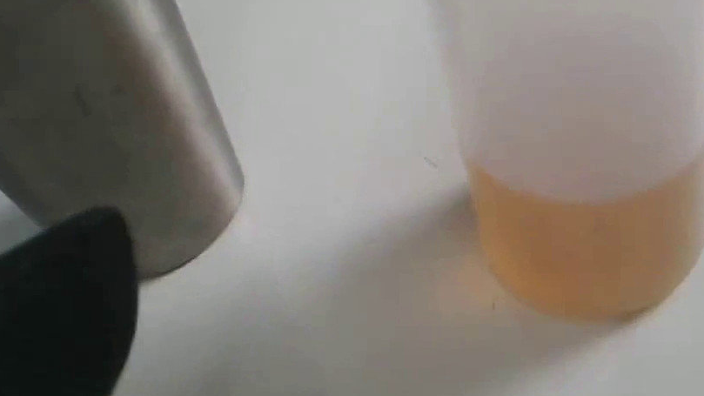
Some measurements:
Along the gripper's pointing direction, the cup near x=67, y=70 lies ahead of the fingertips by 7.1 cm.
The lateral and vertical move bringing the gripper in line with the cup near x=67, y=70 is 9.4 cm to the left and 0.9 cm up.
